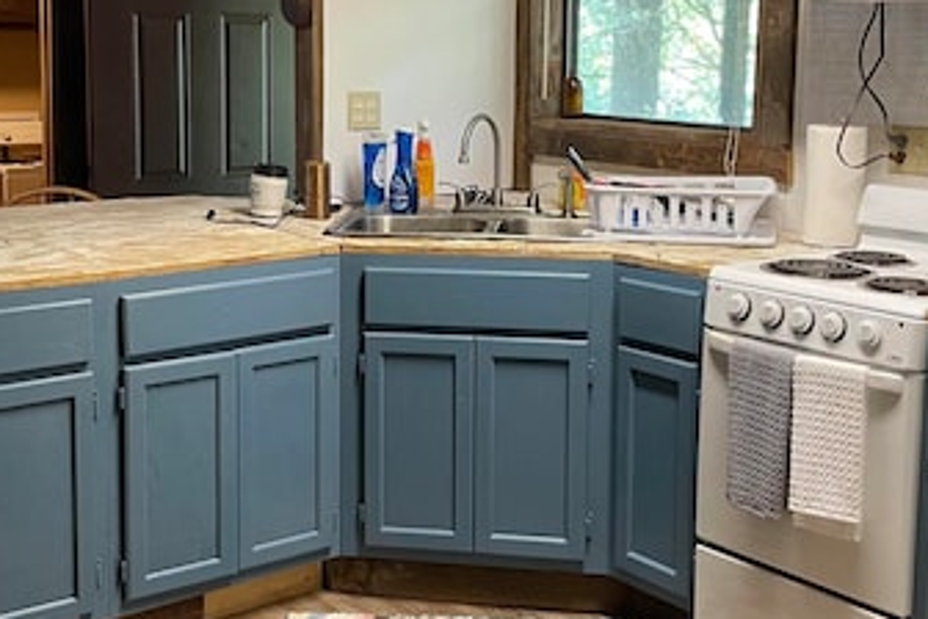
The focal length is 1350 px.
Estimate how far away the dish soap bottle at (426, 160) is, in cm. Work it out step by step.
Edge pixels: (423, 121), (426, 210)
Real size ≈ 25.2 cm
Apparent size = √((426 − 423)² + (210 − 121)²) = 89 px
Depth = focal length × real size / apparent size = 1350 × 25.2 / 89 = 382.2 cm
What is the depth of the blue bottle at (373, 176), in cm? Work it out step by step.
Edge pixels: (374, 136), (376, 206)
Real size ≈ 20.1 cm
Apparent size = √((376 − 374)² + (206 − 136)²) = 70 px
Depth = focal length × real size / apparent size = 1350 × 20.1 / 70 = 387.6 cm
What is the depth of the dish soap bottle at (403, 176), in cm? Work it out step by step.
Edge pixels: (404, 129), (403, 213)
Real size ≈ 23.7 cm
Apparent size = √((404 − 403)² + (213 − 129)²) = 84 px
Depth = focal length × real size / apparent size = 1350 × 23.7 / 84 = 380.9 cm
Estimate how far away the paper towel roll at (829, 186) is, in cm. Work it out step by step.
Edge pixels: (839, 124), (826, 247)
Real size ≈ 29.9 cm
Apparent size = √((839 − 826)² + (247 − 124)²) = 124 px
Depth = focal length × real size / apparent size = 1350 × 29.9 / 124 = 325.5 cm
